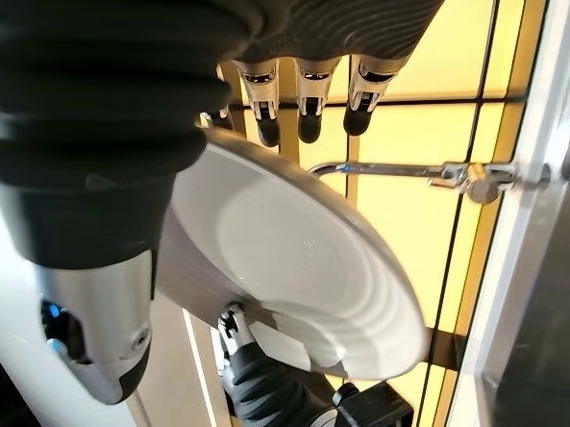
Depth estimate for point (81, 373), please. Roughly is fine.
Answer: Estimated at 8 centimeters.
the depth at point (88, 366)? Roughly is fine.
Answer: That's 8 centimeters.
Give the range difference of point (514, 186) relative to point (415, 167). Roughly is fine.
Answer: Looks like -14 centimeters.
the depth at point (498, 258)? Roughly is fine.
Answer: Estimated at 52 centimeters.
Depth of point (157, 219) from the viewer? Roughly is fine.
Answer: About 7 centimeters from the camera.
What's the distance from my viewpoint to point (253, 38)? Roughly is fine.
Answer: About 7 centimeters from the camera.
